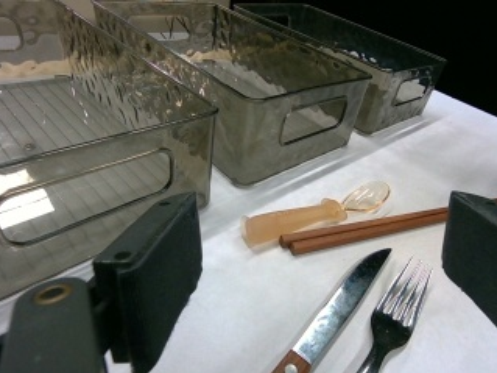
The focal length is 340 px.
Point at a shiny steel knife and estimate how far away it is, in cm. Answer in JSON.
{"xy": [304, 355], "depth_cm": 17.2}
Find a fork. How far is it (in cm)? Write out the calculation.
Pixel: (396, 314)
Edge pixels: (374, 312), (414, 326)
Span in pixels = sqrt((414 - 374)^2 + (326 - 312)^2) = 42 px
Actual span ≈ 2.4 cm
Distance = focal length * actual span / span in pixels = 340 * 2.4 / 42 = 19.4 cm
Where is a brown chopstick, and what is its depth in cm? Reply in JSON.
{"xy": [306, 241], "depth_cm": 23.1}
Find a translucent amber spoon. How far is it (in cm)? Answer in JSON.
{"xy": [265, 227], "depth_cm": 22.4}
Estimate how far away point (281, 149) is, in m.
0.275
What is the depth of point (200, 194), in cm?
23.3
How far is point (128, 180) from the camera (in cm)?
18.0
